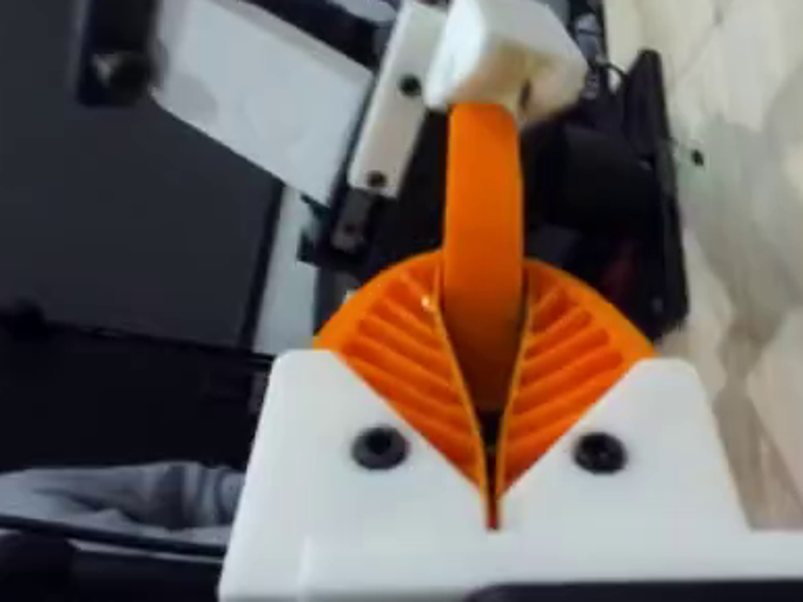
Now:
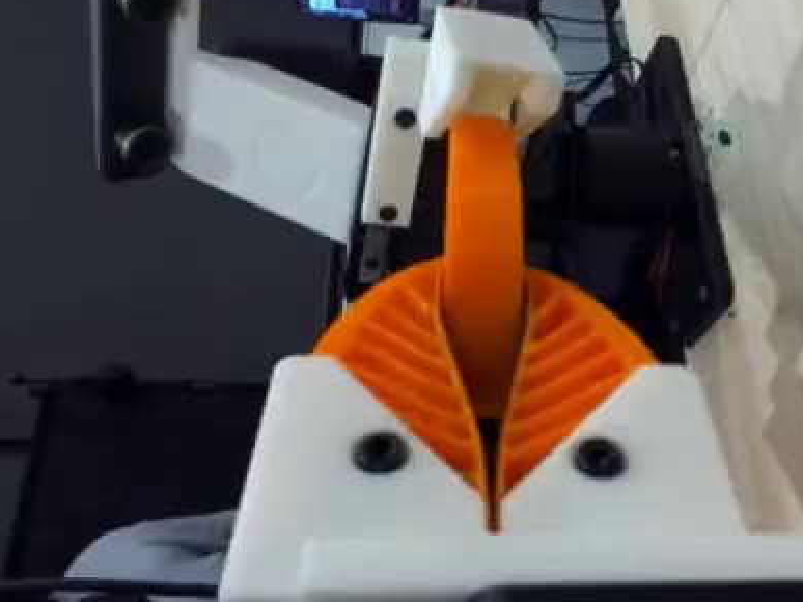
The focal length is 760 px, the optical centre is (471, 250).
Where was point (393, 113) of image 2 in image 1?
[399, 79]
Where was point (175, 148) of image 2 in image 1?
[155, 80]
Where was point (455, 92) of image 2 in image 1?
[477, 67]
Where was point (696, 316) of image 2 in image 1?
[652, 326]
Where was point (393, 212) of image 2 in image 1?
[379, 179]
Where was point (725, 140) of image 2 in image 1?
[697, 159]
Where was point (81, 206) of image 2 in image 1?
[6, 133]
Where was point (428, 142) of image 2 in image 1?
[431, 114]
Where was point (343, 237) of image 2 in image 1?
[323, 198]
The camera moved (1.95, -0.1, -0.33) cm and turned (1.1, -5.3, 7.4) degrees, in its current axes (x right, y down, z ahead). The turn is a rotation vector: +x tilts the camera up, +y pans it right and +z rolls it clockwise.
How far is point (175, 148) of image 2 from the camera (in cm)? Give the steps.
Same point in image 1: (155, 80)
Lens distortion: small
Corrected for the turn = (155, 80) rotated by (-1.1, 5.3, -7.4) degrees = (218, 137)
Parallax in x = 218 - 175 = 43 px
Pixels from centre = 218 - 471 = -253 px
Depth = (focal length * move right - pixels from centre * move ahead) / parallax = (760 * 1.95 - (-253) * (-0.33)) / 43 = (1482 - 83.49) / 43 = 1398.51 / 43 = 32.5 cm
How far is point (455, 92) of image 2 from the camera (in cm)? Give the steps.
Same point in image 1: (477, 67)
Lens distortion: small
Corrected for the turn = (477, 67) rotated by (-1.1, 5.3, -7.4) degrees = (524, 78)
Parallax in x = 524 - 455 = 69 px
Pixels from centre = 524 - 471 = 53 px
Depth = (focal length * move right - pixels from centre * move ahead) / parallax = (760 * 1.95 - 53 * (-0.33)) / 69 = (1482 - (-17.49)) / 69 = 1499.49 / 69 = 21.7 cm
